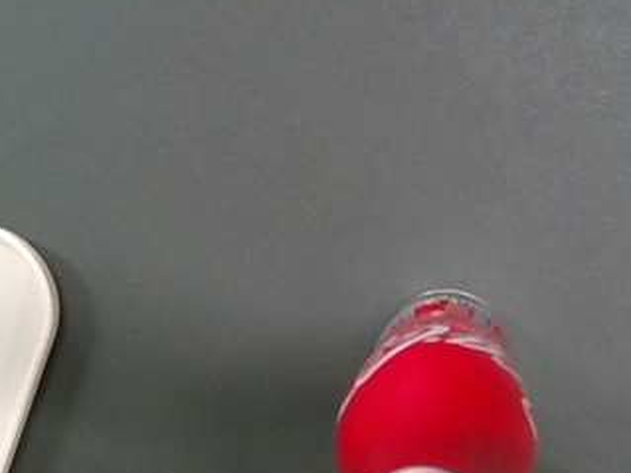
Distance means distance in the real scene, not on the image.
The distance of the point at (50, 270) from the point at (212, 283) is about 6.5 centimetres.
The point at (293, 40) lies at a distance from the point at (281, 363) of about 12.6 centimetres.
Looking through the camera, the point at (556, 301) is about 28.6 centimetres away.
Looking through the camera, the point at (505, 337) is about 28.9 centimetres away.
